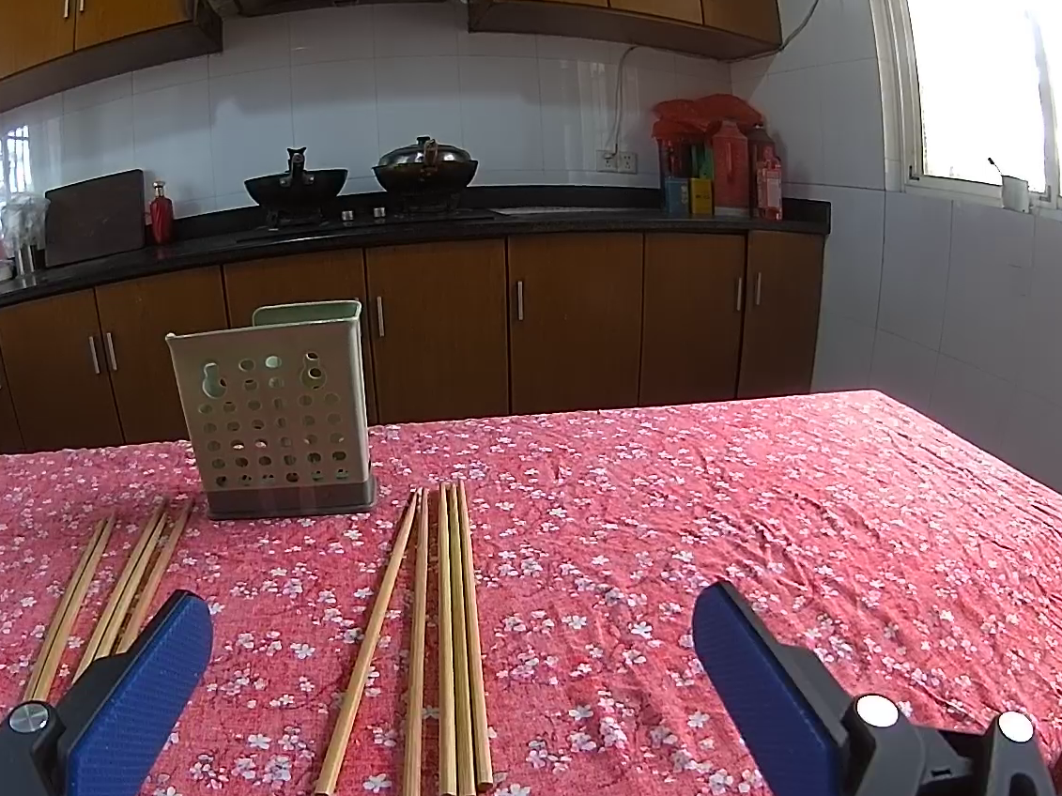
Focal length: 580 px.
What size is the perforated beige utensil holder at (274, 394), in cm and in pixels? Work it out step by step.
True size ≈ 15.8 cm
Edges: (262, 307), (279, 516)
Size in the image = √((279 − 262)² + (516 − 307)²) = 210 px
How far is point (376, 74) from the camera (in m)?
1.76
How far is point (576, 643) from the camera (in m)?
0.29
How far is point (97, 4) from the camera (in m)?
1.17
